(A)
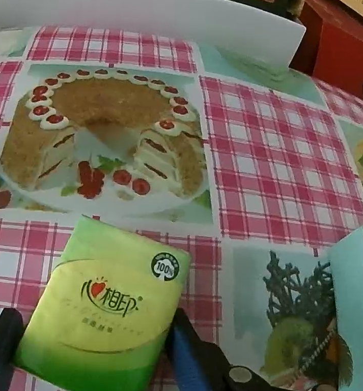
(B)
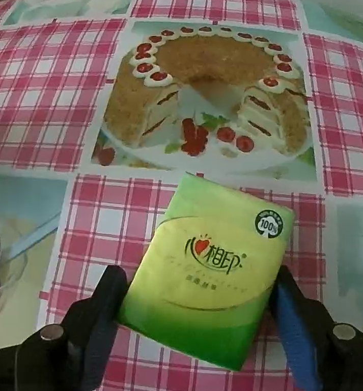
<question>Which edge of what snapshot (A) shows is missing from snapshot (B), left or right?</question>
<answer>Right.</answer>
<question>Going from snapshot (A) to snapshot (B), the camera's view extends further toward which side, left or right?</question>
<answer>Left.</answer>
